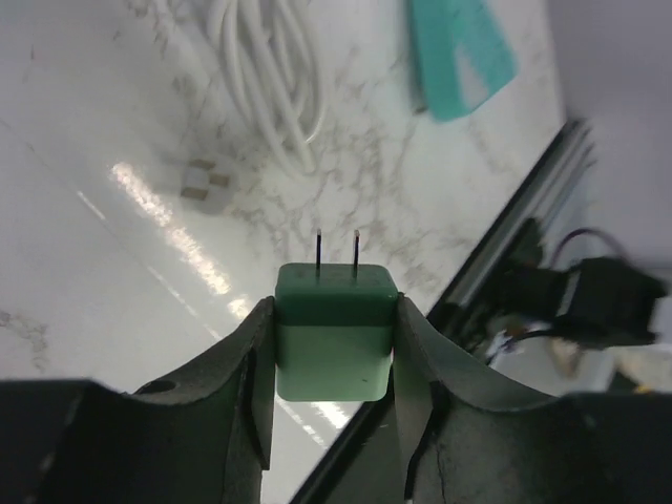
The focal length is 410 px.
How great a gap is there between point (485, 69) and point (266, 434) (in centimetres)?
34.2

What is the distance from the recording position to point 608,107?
0.578m

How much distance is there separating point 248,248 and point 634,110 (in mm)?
583

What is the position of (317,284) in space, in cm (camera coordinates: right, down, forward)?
(-0.8, 1.0, 13.3)

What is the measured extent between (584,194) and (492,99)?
322mm

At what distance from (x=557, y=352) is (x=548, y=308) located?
10.64 inches

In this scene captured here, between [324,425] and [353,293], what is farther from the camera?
[324,425]

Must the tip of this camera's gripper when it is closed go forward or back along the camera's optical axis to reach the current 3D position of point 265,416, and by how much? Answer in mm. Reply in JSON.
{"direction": "back", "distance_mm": 54}

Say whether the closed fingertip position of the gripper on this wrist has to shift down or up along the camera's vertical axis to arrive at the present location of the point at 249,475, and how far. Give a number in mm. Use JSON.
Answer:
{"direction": "down", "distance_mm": 27}

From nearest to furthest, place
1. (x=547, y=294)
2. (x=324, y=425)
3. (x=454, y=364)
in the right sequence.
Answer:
1. (x=454, y=364)
2. (x=324, y=425)
3. (x=547, y=294)

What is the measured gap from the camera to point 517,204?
0.509m

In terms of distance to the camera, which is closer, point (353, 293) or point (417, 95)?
point (353, 293)

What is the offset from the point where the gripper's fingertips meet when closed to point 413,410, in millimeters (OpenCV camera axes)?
(18, 17, -57)

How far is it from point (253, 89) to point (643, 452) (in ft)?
0.857

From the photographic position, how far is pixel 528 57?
46.7cm

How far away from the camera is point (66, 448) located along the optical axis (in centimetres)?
3.3

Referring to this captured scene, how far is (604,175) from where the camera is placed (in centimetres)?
65.4

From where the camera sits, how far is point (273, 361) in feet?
0.349

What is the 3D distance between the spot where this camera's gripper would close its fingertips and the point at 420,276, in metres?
0.255

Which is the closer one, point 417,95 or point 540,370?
point 417,95

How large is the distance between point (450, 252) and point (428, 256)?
0.122 feet

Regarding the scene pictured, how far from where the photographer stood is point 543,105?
50.9 centimetres

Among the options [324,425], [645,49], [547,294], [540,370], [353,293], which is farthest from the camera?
[540,370]

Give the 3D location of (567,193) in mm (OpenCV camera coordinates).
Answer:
(328, -87, 594)

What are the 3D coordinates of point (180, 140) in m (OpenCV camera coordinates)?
(-0.090, -0.063, 0.227)

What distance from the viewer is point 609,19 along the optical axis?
19.90 inches

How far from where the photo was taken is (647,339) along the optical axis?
0.362 meters
